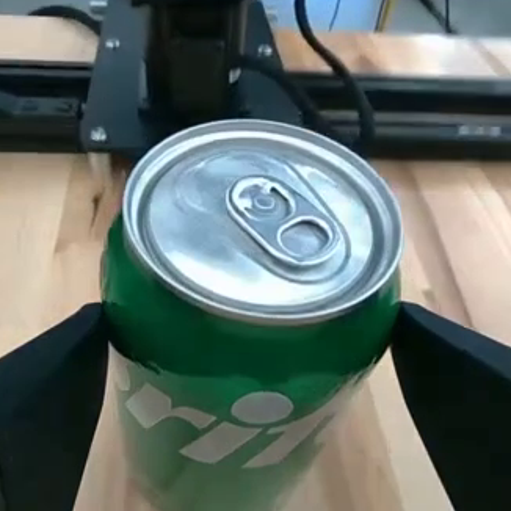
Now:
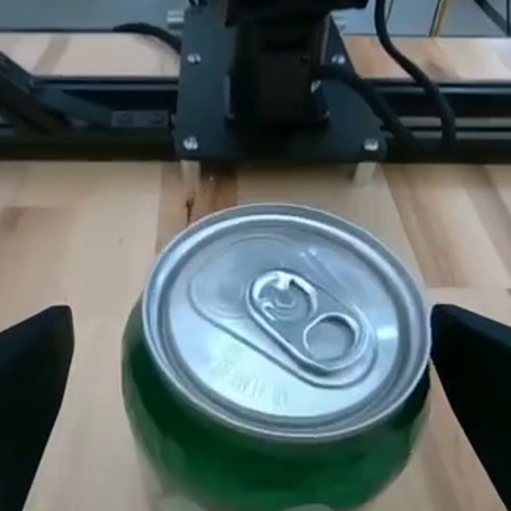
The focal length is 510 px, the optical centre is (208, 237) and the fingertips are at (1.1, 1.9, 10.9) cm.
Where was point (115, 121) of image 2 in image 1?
[18, 108]
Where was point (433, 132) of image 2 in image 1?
[355, 126]
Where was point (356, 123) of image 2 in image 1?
[276, 115]
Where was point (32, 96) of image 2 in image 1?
out of view
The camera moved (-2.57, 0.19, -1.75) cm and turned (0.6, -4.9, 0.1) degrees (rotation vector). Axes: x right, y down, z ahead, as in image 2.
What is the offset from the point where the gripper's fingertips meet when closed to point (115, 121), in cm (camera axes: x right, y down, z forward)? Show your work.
In image 1: (18, 108)
Lens distortion: small
Corrected for the turn = (18, 108) rotated by (-0.6, 4.9, -0.1) degrees = (66, 117)
Shift in x = 66 - 115 = -49 px
Pixels from centre = 66 - 208 = -142 px
Depth = (focal length * move right - pixels from centre * move ahead) / shift = (510 * (-2.57) - (-142) * (-1.75)) / (-49) = (-1310.7 - 248.5) / (-49) = -1559.2 / (-49) = 31.8 cm
Right of the camera = (x - centre x) * depth / focal length = (115 - 208) * 31.8 / 510 = -5.8 cm
Down from the camera = (y - centre y) * depth / focal length = (121 - 237) * 31.8 / 510 = -7.2 cm
From the fingertips = (right, down, depth) - fingertips = (-5.8, -7.2, 31.8) - (1.1, 1.9, 10.9) = (-6.9, -9.1, 20.9) cm
Between the fingers? no
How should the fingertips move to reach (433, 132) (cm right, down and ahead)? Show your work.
In image 1: (355, 126)
Lens distortion: small
Corrected for the turn = (355, 126) rotated by (-0.6, 4.9, -0.1) degrees = (403, 128)
Shift in x = 403 - 433 = -30 px
Pixels from centre = 403 - 208 = 195 px
Depth = (focal length * move right - pixels from centre * move ahead) / shift = (510 * (-2.57) - 195 * (-1.75)) / (-30) = (-1310.7 - (-341.25)) / (-30) = -969.45 / (-30) = 32.3 cm
Right of the camera = (x - centre x) * depth / focal length = (433 - 208) * 32.3 / 510 = 14.2 cm
Down from the camera = (y - centre y) * depth / focal length = (132 - 237) * 32.3 / 510 = -6.6 cm
From the fingertips = (right, down, depth) - fingertips = (14.2, -6.6, 32.3) - (1.1, 1.9, 10.9) = (13.1, -8.5, 21.4) cm
Between the fingers? no
